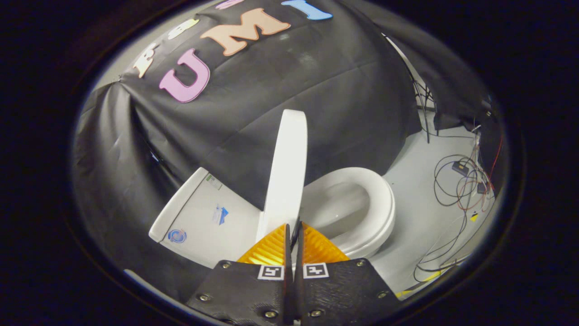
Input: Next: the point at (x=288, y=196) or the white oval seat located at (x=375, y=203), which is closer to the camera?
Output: The point at (x=288, y=196) is closer.
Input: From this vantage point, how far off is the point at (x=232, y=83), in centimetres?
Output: Approximately 53.9 centimetres.
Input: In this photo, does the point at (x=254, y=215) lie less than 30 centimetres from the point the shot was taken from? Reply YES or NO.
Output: NO.
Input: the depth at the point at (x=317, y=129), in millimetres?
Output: 685 millimetres, roughly.
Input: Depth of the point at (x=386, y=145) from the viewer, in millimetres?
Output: Roughly 748 millimetres.
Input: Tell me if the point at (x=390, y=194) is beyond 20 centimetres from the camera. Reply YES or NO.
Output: YES.
